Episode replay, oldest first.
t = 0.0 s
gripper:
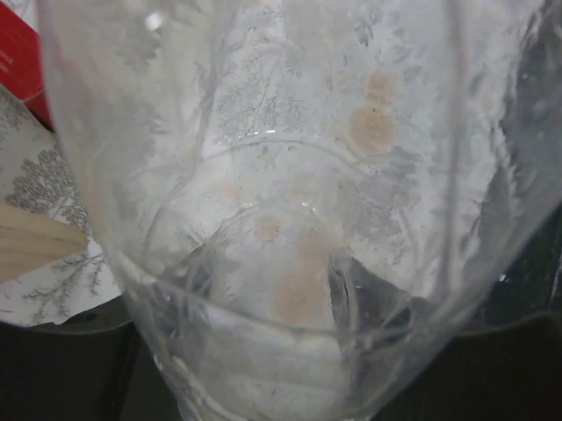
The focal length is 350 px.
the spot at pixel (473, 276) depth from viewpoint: 275 millimetres
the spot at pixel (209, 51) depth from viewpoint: 287 millimetres
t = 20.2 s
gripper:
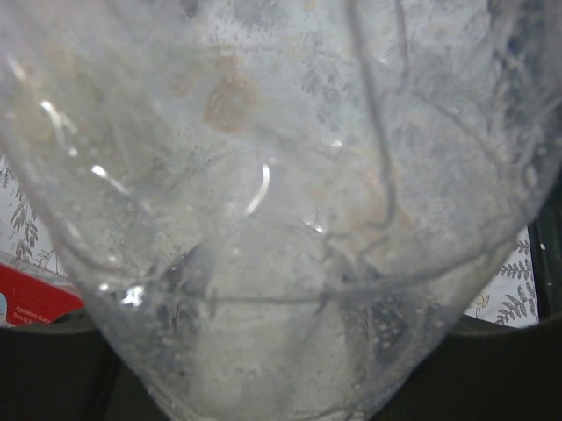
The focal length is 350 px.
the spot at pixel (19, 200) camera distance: 352 millimetres
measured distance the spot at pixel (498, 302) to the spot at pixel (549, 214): 77 millimetres
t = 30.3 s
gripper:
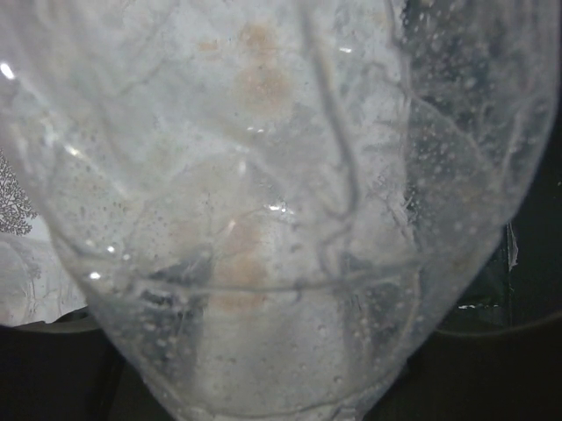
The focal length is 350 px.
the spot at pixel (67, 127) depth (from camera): 253 millimetres
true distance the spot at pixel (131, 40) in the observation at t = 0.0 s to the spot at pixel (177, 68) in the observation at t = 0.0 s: 47 millimetres
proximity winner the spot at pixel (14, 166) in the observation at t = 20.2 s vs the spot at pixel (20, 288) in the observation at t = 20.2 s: the spot at pixel (20, 288) in the observation at t = 20.2 s
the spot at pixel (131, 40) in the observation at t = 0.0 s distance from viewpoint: 284 millimetres
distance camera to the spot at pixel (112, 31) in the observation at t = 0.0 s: 283 millimetres
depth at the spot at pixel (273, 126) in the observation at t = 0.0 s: 277 millimetres
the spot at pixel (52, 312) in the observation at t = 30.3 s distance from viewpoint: 231 millimetres
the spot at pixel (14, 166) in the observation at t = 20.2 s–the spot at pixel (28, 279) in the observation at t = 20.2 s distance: 151 millimetres
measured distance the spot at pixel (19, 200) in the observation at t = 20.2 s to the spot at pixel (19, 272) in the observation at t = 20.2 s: 108 millimetres
